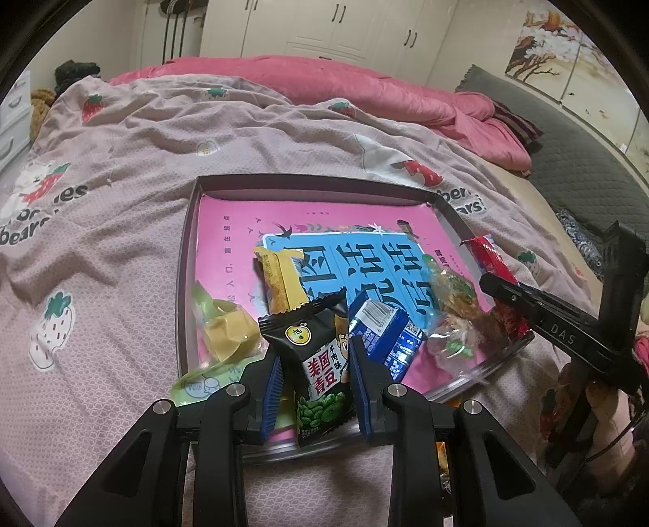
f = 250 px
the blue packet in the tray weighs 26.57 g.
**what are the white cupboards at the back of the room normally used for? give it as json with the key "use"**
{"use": "storing clothes and household items"}

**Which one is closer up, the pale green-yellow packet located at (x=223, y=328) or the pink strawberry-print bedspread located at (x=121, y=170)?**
the pale green-yellow packet

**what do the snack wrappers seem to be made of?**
thin plastic film

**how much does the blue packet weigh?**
the blue packet weighs 26.57 g.

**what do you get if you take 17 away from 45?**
45 minus 17 is 28.

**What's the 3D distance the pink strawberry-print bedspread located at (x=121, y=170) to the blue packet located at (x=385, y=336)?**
approx. 31.2cm

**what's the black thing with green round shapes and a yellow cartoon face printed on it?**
a snack packet

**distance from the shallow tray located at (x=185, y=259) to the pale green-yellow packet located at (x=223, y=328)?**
approx. 6.1cm

